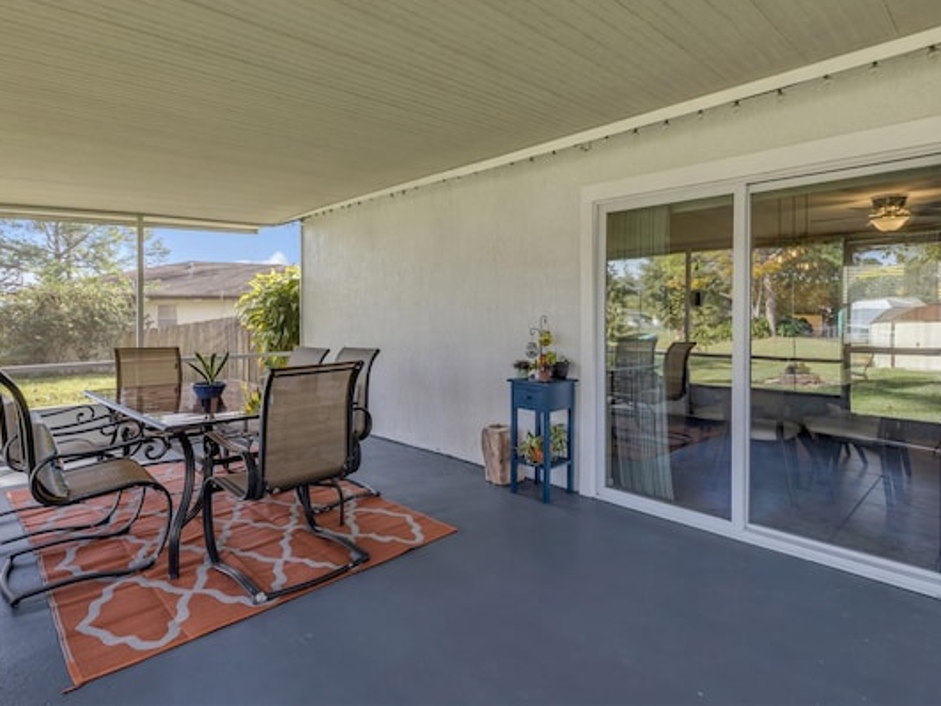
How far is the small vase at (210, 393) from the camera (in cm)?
351.2
